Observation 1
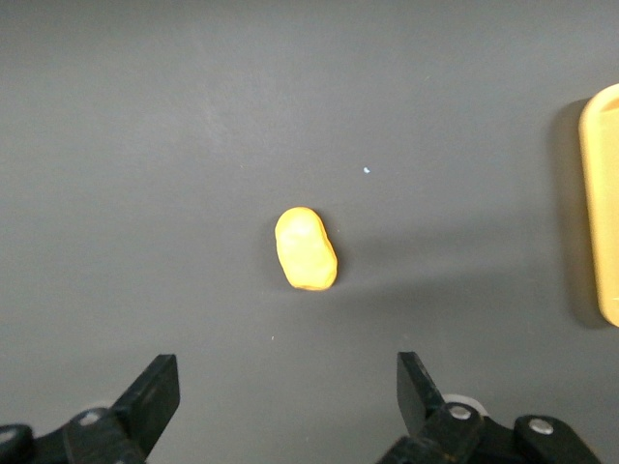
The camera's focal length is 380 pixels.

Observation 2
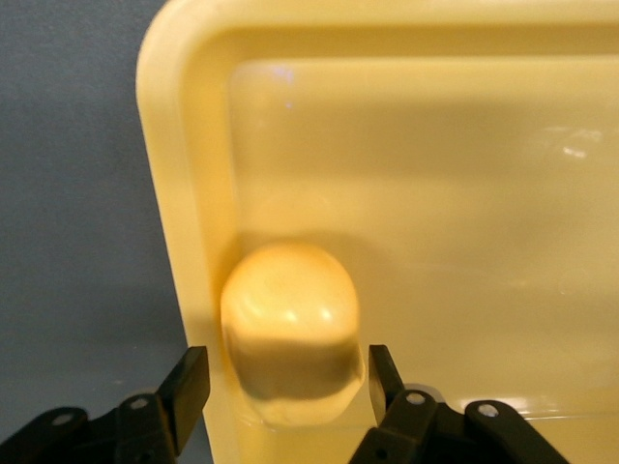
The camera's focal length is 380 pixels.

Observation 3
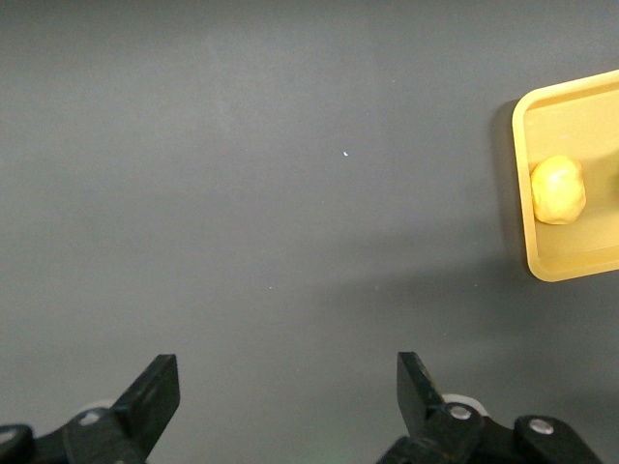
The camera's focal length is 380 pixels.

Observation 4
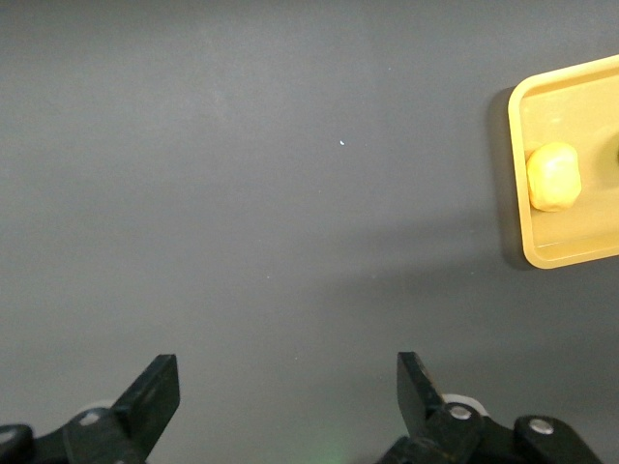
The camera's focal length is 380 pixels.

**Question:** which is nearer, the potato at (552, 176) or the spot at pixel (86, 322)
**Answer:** the potato at (552, 176)

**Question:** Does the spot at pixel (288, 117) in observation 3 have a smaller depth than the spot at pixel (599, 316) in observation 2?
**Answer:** no

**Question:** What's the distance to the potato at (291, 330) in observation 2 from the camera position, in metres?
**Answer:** 0.141 m

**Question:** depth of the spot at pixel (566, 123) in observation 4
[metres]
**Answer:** 0.504 m

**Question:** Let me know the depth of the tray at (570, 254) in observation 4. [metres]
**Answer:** 0.526 m

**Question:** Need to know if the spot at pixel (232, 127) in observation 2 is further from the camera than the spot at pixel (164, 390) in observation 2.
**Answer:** yes

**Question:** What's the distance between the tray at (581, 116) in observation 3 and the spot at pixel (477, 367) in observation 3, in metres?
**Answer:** 0.390 m

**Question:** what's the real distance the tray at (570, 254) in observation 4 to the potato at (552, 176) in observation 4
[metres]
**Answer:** 0.128 m

